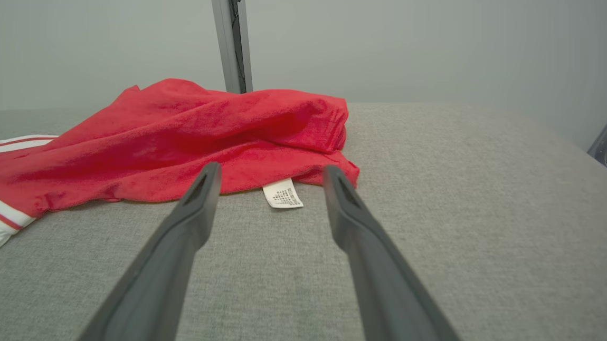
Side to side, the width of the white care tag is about 2.5 cm.
